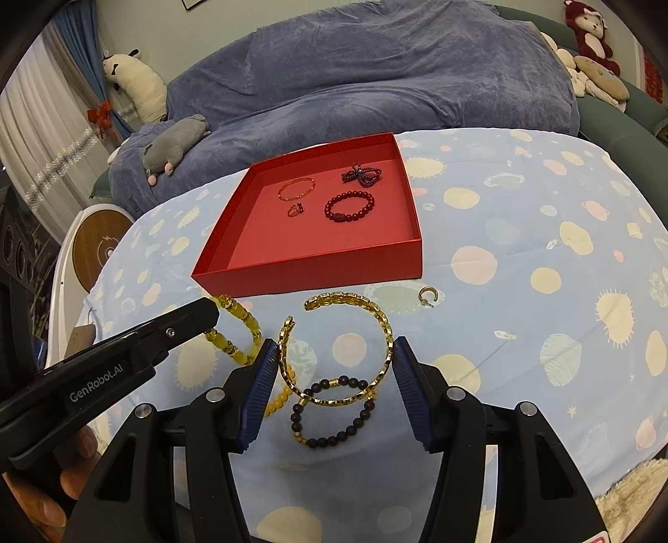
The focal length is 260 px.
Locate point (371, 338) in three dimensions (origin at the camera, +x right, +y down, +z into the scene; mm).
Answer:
(30, 48, 214)

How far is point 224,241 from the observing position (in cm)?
32.0

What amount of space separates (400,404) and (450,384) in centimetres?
4.2

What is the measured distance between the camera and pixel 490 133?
37.0 centimetres

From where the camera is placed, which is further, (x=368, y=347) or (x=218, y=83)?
(x=218, y=83)

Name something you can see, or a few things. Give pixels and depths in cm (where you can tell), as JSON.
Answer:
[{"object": "small gold hoop", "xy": [427, 294]}, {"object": "dark bead bracelet", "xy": [334, 413]}, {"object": "gold chain bangle", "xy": [358, 334]}, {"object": "yellow bead bracelet", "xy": [237, 329]}, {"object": "red tray", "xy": [317, 267], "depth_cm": 23.0}]

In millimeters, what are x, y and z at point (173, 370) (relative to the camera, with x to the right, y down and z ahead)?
(-191, 105, 248)

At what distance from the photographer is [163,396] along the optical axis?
230 millimetres

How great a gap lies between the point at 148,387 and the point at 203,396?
0.27m

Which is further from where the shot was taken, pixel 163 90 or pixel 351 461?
pixel 163 90

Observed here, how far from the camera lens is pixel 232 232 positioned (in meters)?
0.34

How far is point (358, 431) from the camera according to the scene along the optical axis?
169mm

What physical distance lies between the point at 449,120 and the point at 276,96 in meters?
0.85

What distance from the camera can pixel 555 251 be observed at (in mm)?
201

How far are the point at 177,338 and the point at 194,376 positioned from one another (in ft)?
0.52

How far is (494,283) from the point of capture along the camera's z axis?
208mm

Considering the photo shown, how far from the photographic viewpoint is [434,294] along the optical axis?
22.2 centimetres

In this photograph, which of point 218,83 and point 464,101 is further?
point 218,83
